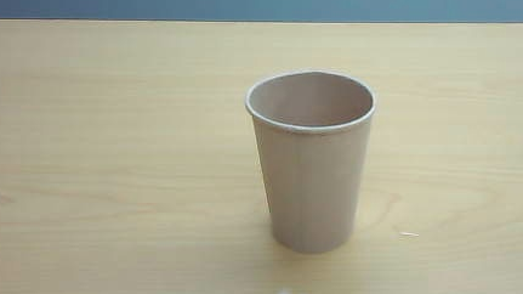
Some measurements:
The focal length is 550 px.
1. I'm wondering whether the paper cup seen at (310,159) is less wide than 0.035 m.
no
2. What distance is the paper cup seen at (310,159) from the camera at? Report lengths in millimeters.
It's 296 mm away.
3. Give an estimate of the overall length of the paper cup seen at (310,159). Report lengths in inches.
Around 4.3 in, longest side.
